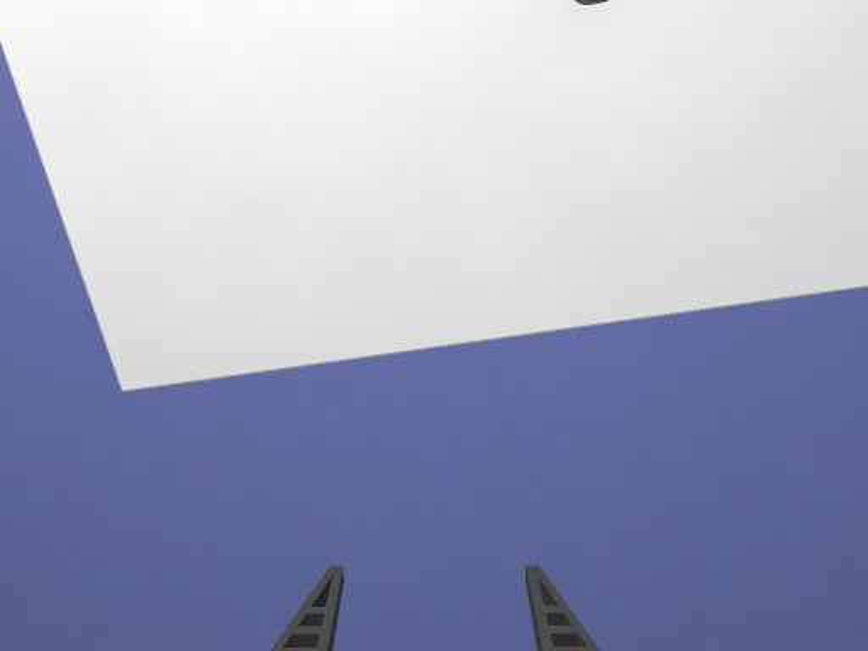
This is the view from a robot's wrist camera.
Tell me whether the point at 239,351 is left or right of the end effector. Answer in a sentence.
To line up with the point at 239,351, the gripper must shift left.
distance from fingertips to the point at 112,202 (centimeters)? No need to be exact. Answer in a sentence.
The gap between the jaw tips and the point at 112,202 is about 33 cm.
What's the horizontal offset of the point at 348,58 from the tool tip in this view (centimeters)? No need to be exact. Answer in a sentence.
The side-to-side move that centers the gripper on the point at 348,58 is 4 cm left.
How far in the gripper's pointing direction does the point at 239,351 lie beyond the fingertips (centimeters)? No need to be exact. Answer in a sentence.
Only counting the approach direction, the point at 239,351 is forward of the fingertip plane by 28 cm.
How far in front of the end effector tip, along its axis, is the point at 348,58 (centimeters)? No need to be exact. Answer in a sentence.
The remaining forward travel before the fingers are even with the point at 348,58 is 27 cm.
